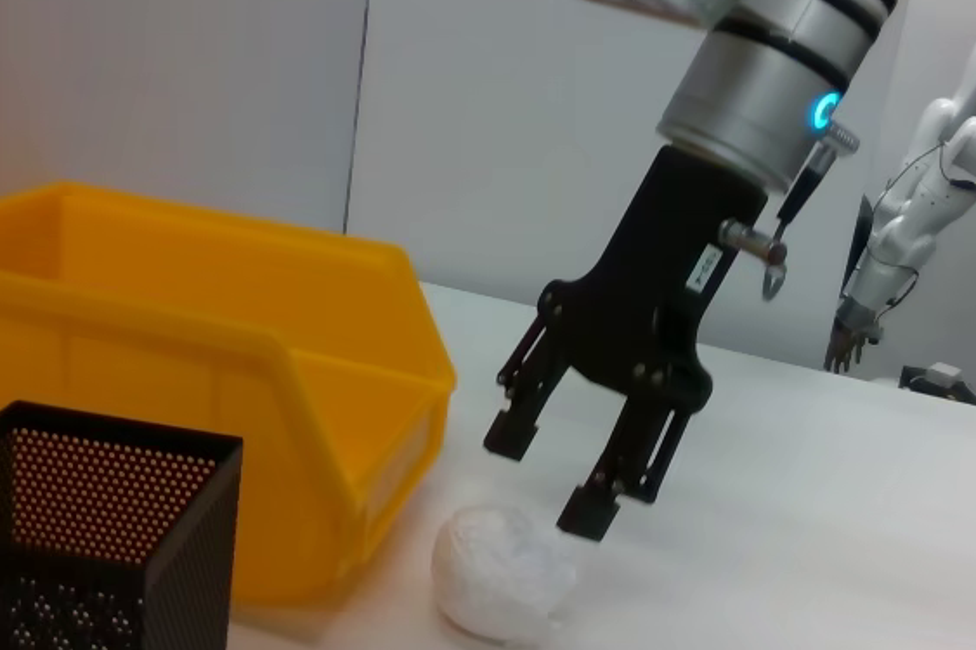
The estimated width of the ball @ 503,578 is 0.055 metres.
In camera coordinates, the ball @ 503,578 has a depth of 0.420 metres.
